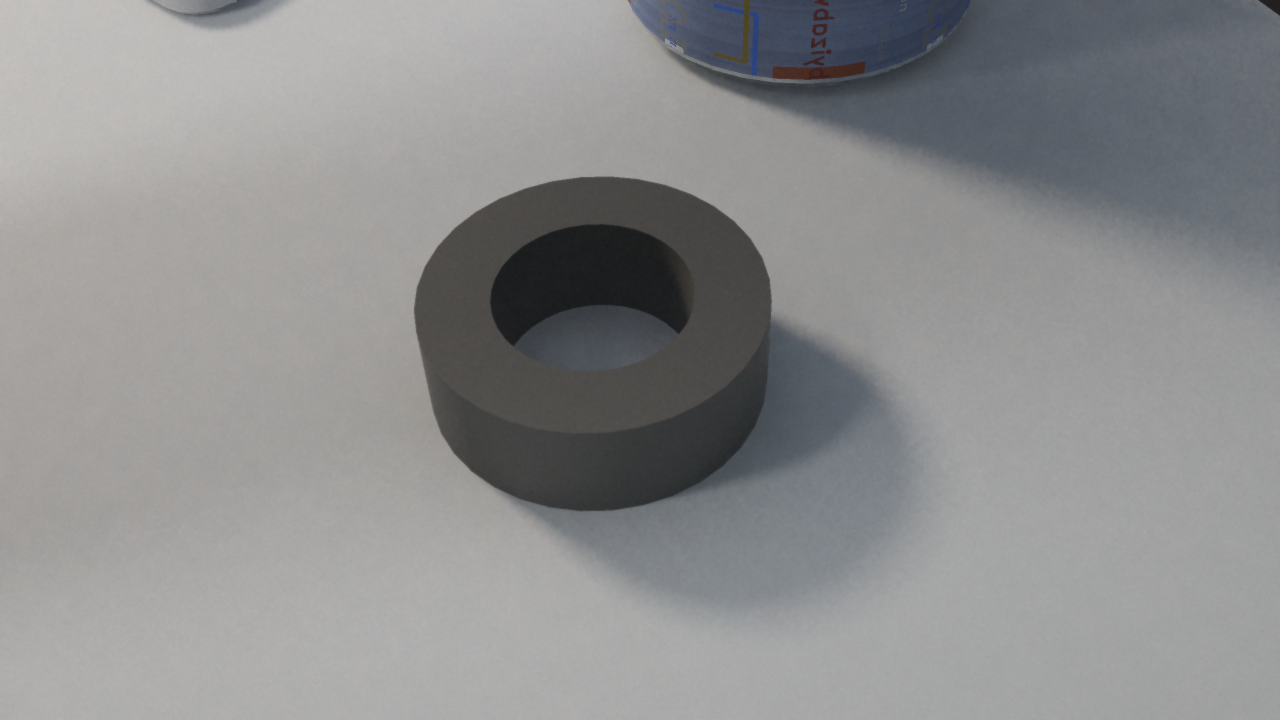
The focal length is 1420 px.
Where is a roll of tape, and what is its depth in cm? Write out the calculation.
Location: (610, 413)
Endpoints: (419, 343), (768, 343)
Size in pixels = 768 - 419 = 349 px
Real size: about 5.3 cm
Distance = focal length * real size / size in pixels = 1420 * 5.3 / 349 = 21.6 cm
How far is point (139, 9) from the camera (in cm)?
30.9
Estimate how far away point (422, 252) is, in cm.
25.6
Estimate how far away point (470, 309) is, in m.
0.22
